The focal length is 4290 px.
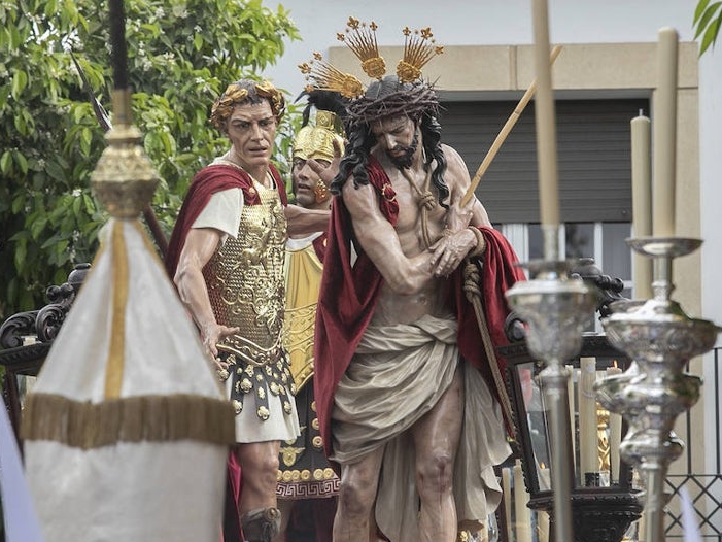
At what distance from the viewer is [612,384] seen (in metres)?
7.81

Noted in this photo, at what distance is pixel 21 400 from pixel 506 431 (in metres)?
1.80

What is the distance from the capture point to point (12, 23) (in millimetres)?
20982

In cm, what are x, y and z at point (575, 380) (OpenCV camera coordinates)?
(74, 38, 1492)

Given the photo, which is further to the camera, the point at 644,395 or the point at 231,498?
the point at 231,498

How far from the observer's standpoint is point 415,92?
1494cm

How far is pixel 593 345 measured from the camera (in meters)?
14.5

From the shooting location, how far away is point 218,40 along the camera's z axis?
76.0 ft

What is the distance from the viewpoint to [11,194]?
21904 mm

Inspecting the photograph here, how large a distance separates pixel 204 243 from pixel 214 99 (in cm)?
725

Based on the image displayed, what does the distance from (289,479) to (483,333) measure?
5.76 feet

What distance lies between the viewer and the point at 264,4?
25494 mm

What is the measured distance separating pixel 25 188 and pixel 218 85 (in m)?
1.60

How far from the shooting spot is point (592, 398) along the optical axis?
1473 centimetres

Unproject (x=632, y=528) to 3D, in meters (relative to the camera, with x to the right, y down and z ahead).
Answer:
(1.09, 1.03, 17.26)

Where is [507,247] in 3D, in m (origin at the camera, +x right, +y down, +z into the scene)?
(0.52, -0.08, 15.12)

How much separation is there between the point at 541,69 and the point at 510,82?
1899 cm

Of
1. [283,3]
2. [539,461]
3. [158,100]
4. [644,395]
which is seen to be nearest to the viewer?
[644,395]

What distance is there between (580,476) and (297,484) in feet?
7.06

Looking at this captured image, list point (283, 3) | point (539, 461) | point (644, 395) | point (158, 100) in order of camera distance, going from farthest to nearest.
point (283, 3) > point (158, 100) > point (539, 461) > point (644, 395)

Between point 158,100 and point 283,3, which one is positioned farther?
point 283,3

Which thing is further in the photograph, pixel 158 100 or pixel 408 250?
pixel 158 100

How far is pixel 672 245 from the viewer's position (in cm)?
725
